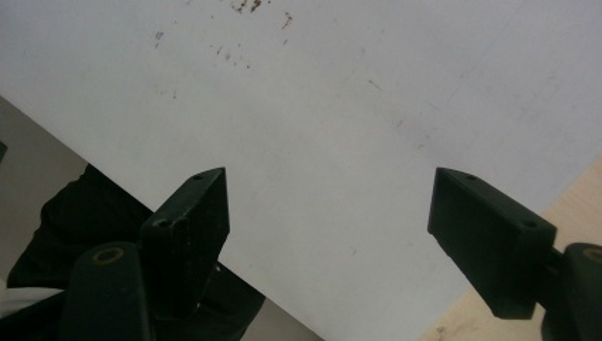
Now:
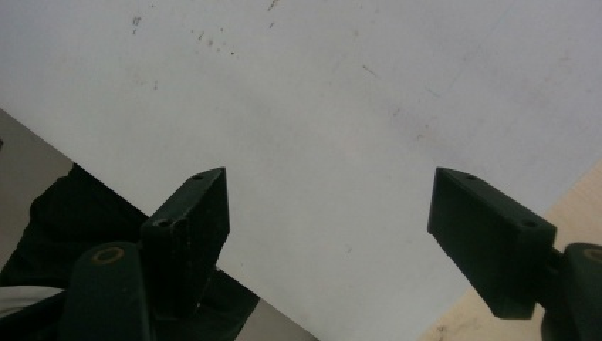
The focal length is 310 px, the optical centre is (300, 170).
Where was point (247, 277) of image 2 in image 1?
[256, 278]
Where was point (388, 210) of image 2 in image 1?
[391, 215]
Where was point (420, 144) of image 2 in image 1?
[421, 153]
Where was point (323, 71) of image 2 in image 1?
[331, 85]
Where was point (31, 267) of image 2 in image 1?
[40, 269]
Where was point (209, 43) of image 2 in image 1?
[226, 57]
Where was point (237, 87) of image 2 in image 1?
[252, 98]
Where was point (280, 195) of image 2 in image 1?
[289, 199]
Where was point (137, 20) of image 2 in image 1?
[159, 35]
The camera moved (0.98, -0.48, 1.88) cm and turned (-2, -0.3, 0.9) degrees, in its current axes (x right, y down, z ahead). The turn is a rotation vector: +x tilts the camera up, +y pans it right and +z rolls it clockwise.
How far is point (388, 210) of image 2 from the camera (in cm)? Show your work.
Match in image 1: (391, 215)
Lens distortion: small
Corrected for the turn = (391, 215) rotated by (2, 0.3, -0.9) degrees = (393, 203)
Parallax in y = 203 - 210 = -7 px, too small to triangulate
Depth: about 26.6 cm
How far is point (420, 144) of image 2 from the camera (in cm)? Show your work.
Match in image 1: (421, 153)
Lens distortion: small
Corrected for the turn = (421, 153) rotated by (2, 0.3, -0.9) degrees = (423, 140)
Parallax in y = 140 - 144 = -4 px, too small to triangulate
Depth: about 25.0 cm
